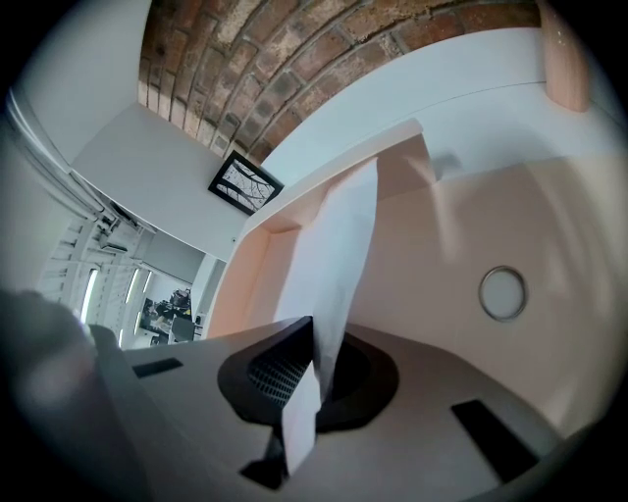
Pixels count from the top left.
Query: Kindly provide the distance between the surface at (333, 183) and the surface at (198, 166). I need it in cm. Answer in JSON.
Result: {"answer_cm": 39.6}
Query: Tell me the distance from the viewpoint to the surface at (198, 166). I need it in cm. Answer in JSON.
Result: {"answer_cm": 29.1}
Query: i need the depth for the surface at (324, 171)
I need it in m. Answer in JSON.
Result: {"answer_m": 0.098}
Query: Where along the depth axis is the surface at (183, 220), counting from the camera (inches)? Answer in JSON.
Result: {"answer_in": 10.5}
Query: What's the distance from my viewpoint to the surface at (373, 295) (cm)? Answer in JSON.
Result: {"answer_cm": 9.5}
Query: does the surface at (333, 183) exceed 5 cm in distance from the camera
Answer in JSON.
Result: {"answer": true}
